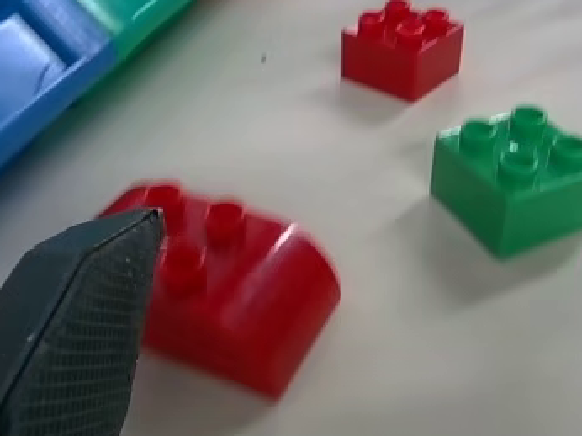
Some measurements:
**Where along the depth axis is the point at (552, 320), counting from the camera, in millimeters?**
143 millimeters

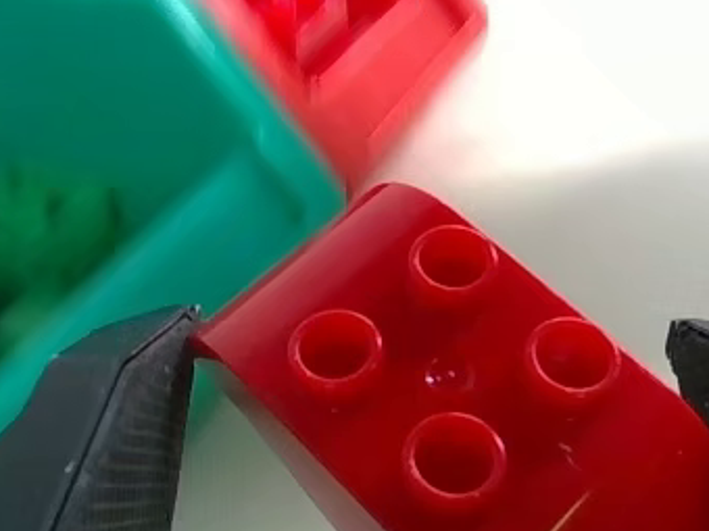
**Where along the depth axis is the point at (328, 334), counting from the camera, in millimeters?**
89 millimeters

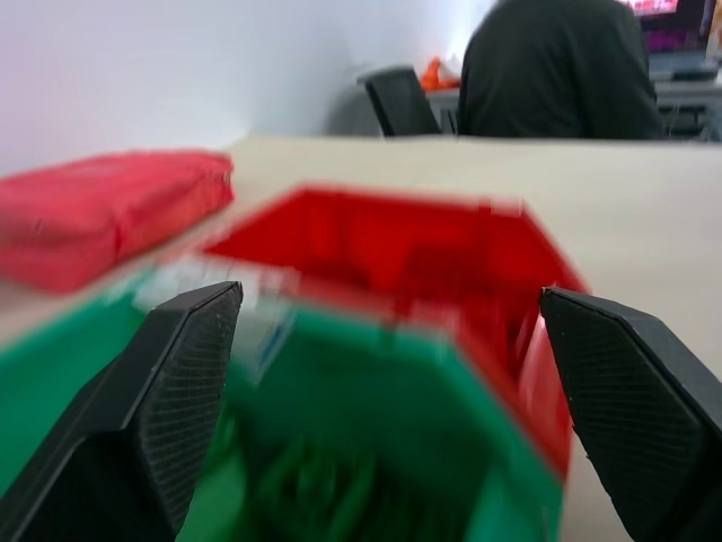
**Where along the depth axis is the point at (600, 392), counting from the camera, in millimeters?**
76 millimeters

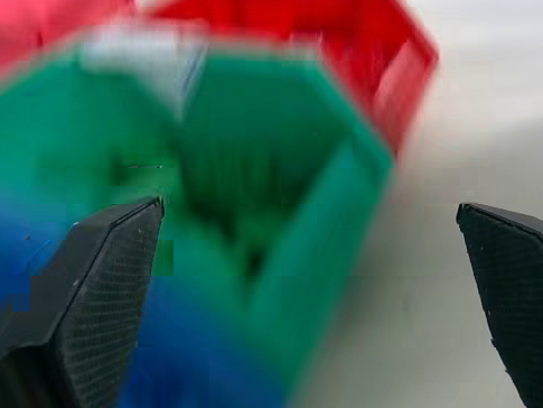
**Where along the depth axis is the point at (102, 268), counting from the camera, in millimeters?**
69 millimeters

